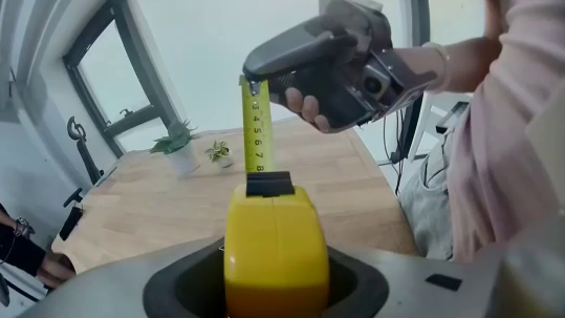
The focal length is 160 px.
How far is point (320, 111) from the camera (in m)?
0.147
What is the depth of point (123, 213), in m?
0.433
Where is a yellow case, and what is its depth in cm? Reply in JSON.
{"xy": [276, 259], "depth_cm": 7.1}
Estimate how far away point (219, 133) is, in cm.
71.1
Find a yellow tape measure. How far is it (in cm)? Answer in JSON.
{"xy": [257, 128], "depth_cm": 12.2}
